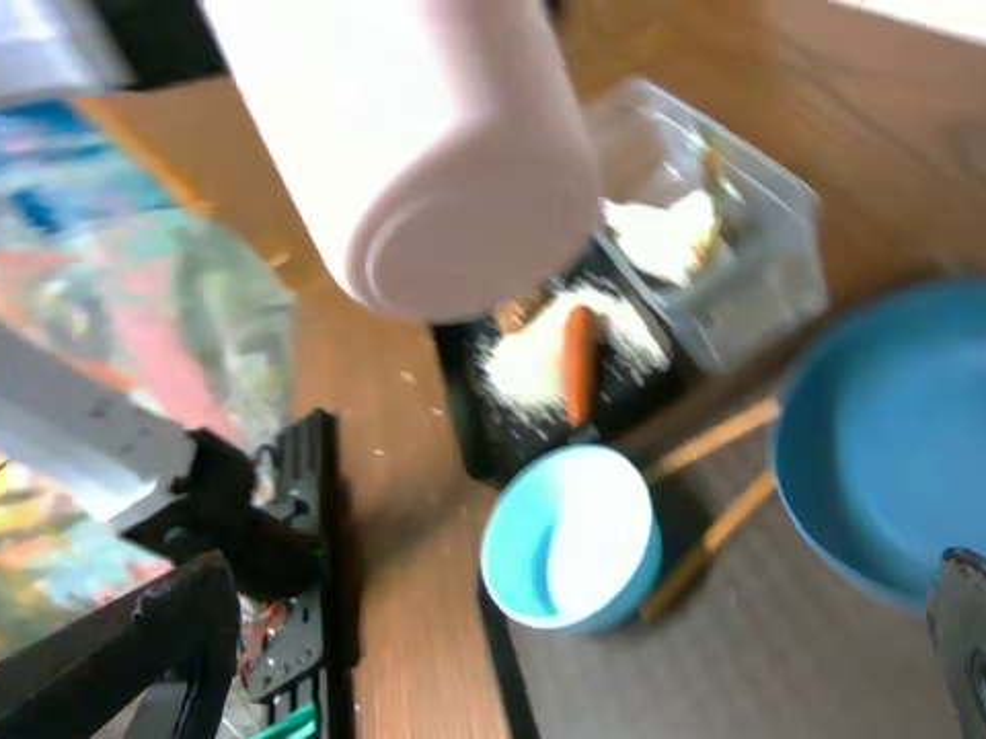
Must the end effector translate rightward to align with the cup at (434, 142)? Answer yes or no. No
From the fingertips, how far forward (along the gripper axis) is the cup at (434, 142) in centimeters? 5.3
Give the up/down error between the gripper's forward axis and the cup at (434, 142), measured in the wrist camera view. Use centimeters. Count down as positive. -5.8
